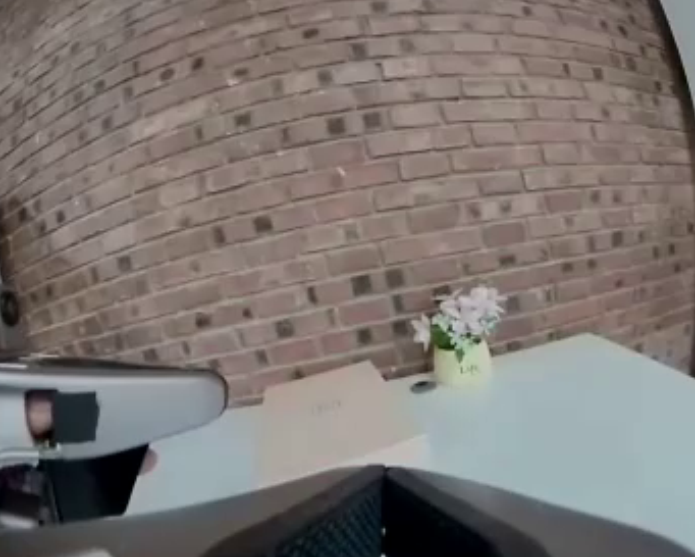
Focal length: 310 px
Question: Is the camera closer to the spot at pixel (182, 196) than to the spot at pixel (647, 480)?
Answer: Nope

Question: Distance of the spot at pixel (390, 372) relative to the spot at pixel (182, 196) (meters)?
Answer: 0.622

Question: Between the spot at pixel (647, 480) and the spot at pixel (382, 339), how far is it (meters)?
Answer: 0.552

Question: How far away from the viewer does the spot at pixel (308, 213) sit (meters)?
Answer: 0.661

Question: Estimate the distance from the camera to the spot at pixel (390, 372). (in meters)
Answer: 0.690

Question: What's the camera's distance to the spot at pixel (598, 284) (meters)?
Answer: 0.661

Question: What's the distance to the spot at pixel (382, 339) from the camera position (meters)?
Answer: 0.684

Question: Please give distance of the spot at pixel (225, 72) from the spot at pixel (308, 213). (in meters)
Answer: 0.386

